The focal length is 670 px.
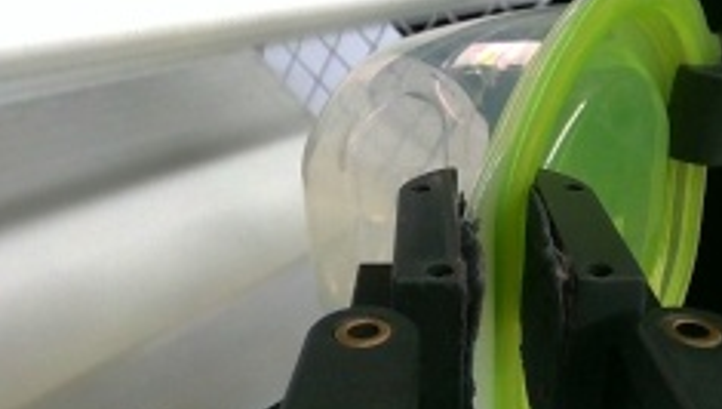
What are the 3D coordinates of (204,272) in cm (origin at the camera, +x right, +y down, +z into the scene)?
(-7.9, 3.5, 35.3)

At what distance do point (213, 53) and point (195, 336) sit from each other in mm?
197

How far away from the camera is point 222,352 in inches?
13.58

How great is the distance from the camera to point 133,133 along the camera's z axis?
1.280 feet

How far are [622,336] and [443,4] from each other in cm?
21.3

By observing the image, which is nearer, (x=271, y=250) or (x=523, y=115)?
(x=523, y=115)

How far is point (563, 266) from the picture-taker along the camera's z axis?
0.257 feet

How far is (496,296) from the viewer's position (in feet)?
0.33

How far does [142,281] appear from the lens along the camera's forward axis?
1.098 feet

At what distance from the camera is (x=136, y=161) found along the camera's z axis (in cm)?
37.9

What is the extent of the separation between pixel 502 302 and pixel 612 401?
0.091ft

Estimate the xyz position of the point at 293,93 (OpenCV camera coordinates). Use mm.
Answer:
(-46, -78, 477)

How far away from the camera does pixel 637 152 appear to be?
0.16m

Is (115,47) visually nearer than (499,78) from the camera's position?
No

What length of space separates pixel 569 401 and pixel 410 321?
0.071ft

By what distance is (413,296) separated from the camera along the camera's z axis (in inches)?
3.01

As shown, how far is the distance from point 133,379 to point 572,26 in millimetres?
275

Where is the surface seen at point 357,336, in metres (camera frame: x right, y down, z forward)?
(0.000, 0.014, 0.071)

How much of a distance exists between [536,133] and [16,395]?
258mm

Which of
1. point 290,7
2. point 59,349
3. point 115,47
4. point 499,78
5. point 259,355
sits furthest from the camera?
point 259,355

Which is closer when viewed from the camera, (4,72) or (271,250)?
(4,72)

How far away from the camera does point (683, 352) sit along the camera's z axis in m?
0.06

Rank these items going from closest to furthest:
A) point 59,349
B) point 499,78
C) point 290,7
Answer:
point 499,78
point 290,7
point 59,349
